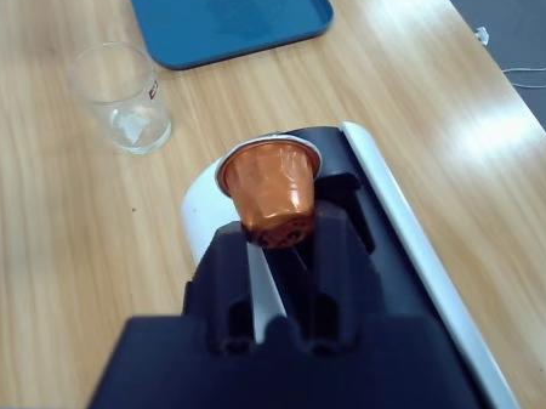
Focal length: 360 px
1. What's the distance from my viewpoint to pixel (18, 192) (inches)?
Roughly 15 in
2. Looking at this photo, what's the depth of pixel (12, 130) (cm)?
Roughly 41 cm
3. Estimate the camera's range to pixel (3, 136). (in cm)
Roughly 40 cm
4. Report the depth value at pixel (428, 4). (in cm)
Roughly 52 cm
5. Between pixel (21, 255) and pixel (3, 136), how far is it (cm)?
Roughly 15 cm
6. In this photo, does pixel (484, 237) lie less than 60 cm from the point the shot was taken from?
Yep
